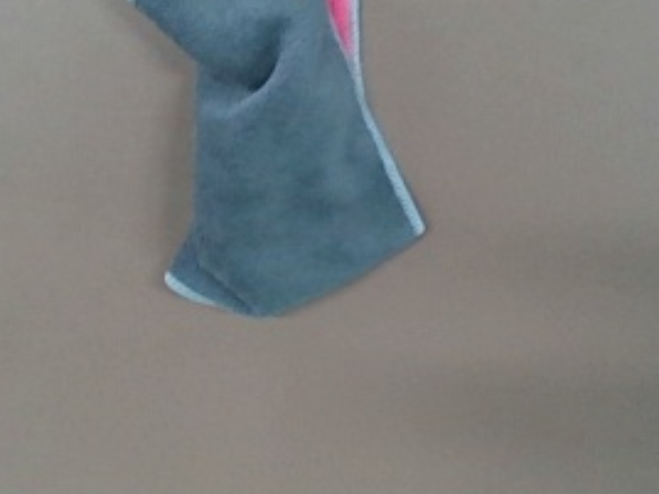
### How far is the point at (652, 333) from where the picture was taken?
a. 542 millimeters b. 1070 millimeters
a

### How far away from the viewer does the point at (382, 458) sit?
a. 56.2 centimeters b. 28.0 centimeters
a

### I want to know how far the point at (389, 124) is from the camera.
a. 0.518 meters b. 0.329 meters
a

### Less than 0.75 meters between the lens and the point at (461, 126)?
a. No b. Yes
b

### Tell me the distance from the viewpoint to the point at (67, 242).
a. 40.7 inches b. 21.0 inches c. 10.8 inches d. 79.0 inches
b

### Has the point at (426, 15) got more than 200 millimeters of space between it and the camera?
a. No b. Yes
b

